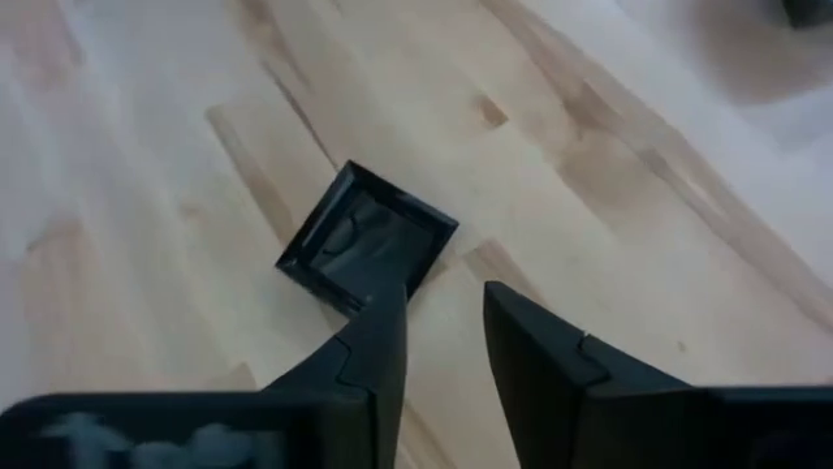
* **the small black square plate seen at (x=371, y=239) lateral offset from the gripper axis:** 3.1 centimeters to the left
* **fingers to the small black square plate forward along the gripper's pointing direction:** 9.0 centimeters
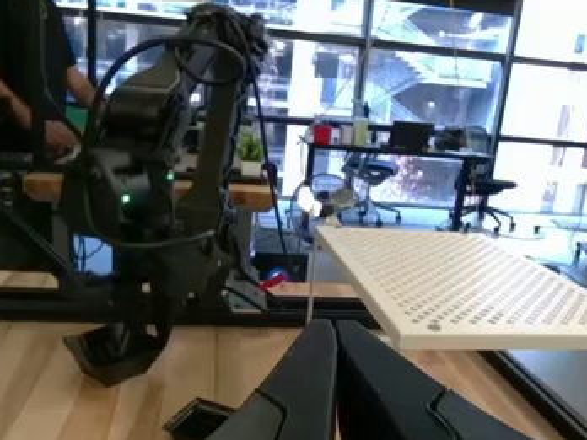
* **the white perforated platform lateral offset from the gripper axis:** 13.4 centimeters to the right
* **fingers to the white perforated platform forward along the gripper's pointing direction:** 34.4 centimeters
